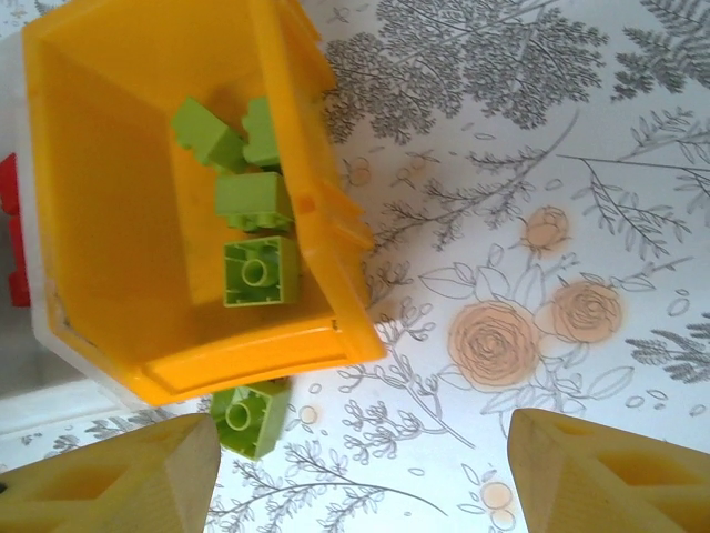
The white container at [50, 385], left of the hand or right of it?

Left!

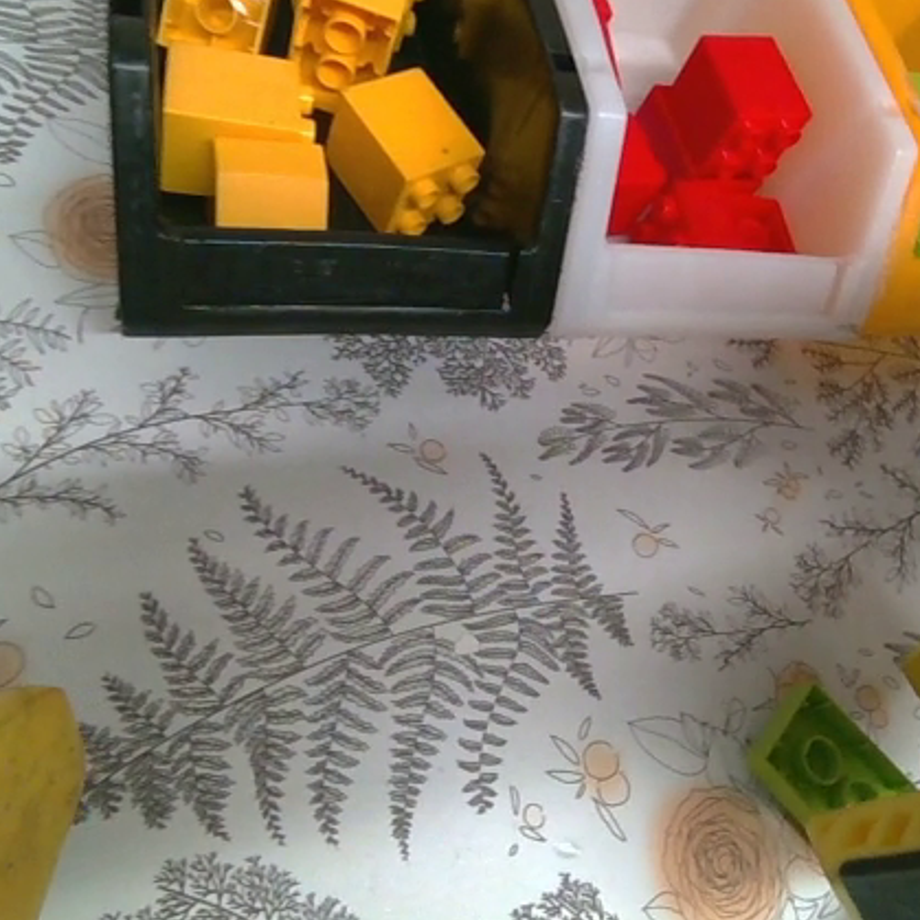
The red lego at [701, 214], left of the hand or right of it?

Right!

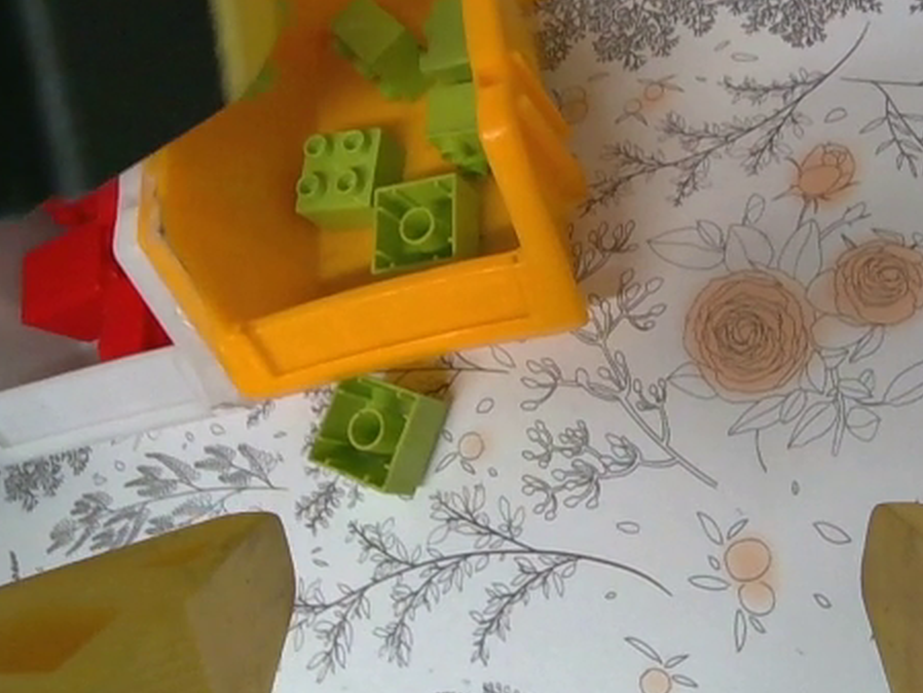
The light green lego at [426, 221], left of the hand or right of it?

Left!

